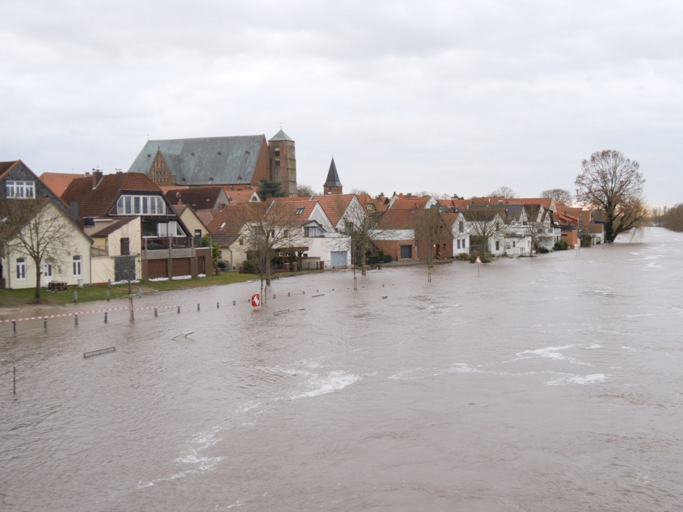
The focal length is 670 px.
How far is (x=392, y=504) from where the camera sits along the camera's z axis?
12454 millimetres

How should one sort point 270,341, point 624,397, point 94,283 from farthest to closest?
point 94,283, point 270,341, point 624,397

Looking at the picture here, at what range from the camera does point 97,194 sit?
52.4 metres

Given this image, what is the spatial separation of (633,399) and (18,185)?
136ft

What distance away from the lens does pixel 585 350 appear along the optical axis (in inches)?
942

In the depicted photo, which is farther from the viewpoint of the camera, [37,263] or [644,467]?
[37,263]

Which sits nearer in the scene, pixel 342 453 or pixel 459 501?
pixel 459 501

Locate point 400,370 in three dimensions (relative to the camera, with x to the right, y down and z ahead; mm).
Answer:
(1898, 3706, 21702)

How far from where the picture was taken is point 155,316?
33.8m

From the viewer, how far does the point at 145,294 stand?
43592mm

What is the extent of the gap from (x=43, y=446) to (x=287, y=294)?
2690 centimetres

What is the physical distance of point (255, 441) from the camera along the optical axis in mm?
15795

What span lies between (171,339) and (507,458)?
17.0 m

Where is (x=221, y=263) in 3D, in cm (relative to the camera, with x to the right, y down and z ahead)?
(-1010, 67, 5687)

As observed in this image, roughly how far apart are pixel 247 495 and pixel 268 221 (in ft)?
119

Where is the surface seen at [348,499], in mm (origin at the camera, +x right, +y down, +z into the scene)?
(130, 4615, 12760)

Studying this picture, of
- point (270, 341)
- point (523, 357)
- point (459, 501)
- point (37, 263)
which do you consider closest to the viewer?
point (459, 501)

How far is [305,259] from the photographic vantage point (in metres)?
61.5

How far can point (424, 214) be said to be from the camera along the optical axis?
2673 inches

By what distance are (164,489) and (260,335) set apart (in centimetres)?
1532

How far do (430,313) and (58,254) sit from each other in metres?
23.3

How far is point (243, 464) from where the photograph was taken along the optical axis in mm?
14477

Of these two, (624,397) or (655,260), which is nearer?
(624,397)
